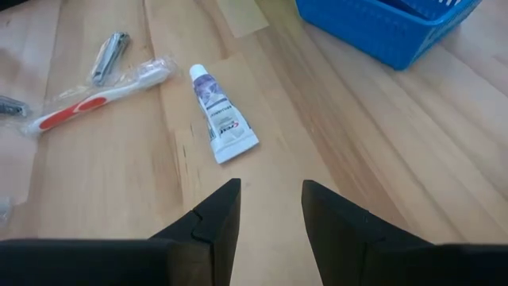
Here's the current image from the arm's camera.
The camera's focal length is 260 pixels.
Which side of the orange handle would you tap to send it toward the middle of the picture, left or right? left
When the gripper slides sideways to push the orange handle, which side of the gripper trails, left or right, from the camera's view? right
